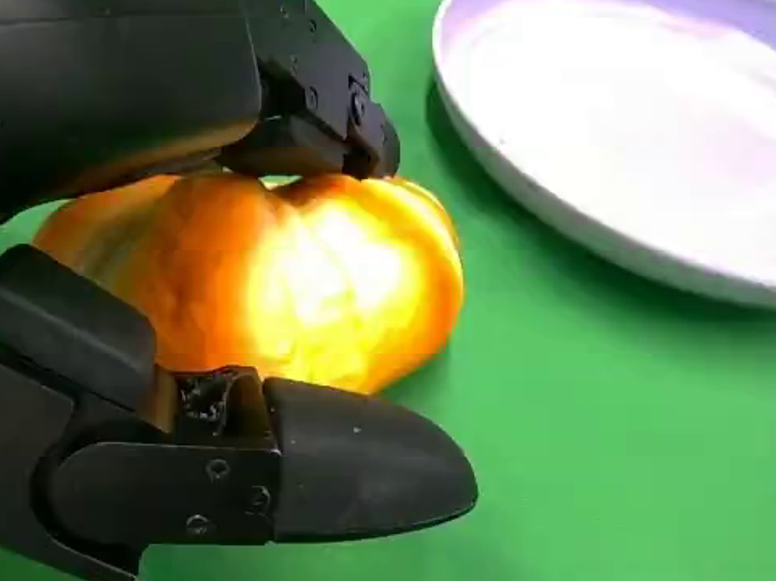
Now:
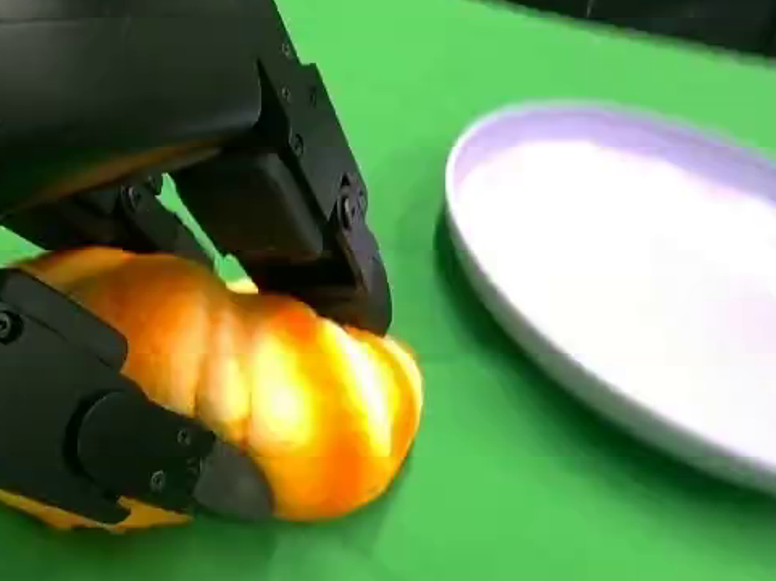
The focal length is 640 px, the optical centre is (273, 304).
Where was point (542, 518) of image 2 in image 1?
[529, 359]
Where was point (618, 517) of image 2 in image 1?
[593, 348]
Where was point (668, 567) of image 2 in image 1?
[638, 383]
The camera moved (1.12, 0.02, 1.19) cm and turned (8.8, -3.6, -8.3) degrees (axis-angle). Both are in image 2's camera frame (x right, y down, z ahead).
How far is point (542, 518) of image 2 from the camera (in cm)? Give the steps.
Same point in image 1: (529, 359)
Lens distortion: small
With the camera's turn undone = (529, 359) rotated by (-8.8, 3.6, 8.3) degrees = (567, 505)
Parallax in x = 567 − 542 = 25 px
Pixels from centre = 567 − 273 = 294 px
Depth = (focal length × move right − pixels from centre × move ahead) ÷ parallax = (640 × 1.12 − 294 × 1.19) ÷ 25 = (716.8 − 349.86) ÷ 25 = 366.94 ÷ 25 = 14.7 cm
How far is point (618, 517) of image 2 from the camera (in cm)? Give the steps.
Same point in image 1: (593, 348)
Lens distortion: small
With the camera's turn undone = (593, 348) rotated by (-8.8, 3.6, 8.3) degrees = (637, 504)
Parallax in x = 637 − 618 = 19 px
Pixels from centre = 637 − 273 = 364 px
Depth = (focal length × move right − pixels from centre × move ahead) ÷ parallax = (640 × 1.12 − 364 × 1.19) ÷ 19 = (716.8 − 433.16) ÷ 19 = 283.64 ÷ 19 = 14.9 cm
